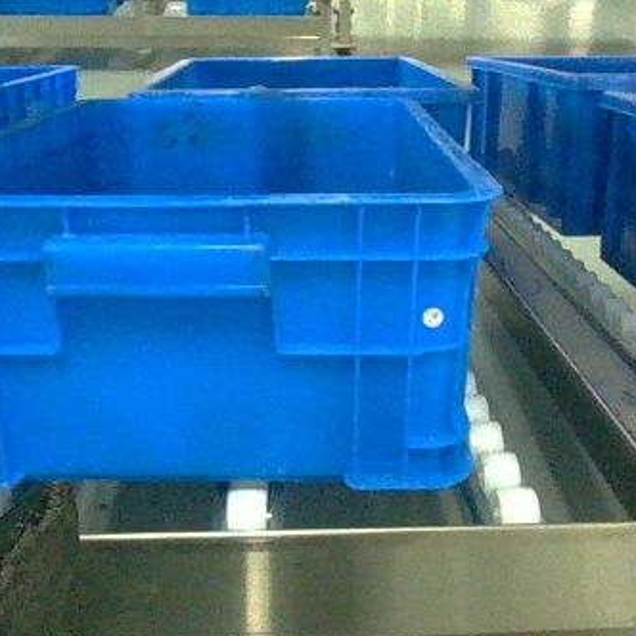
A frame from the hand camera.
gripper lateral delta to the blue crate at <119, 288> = Left: 10.3 cm
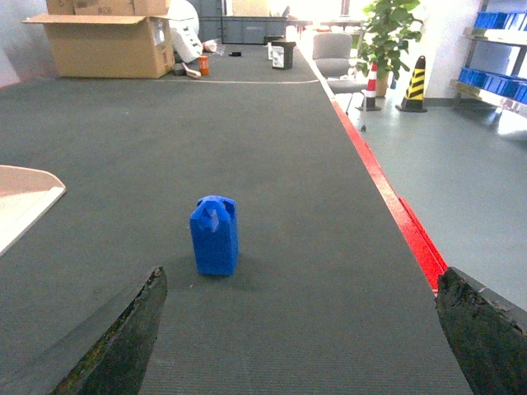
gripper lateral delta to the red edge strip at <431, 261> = Right: 19.6 cm
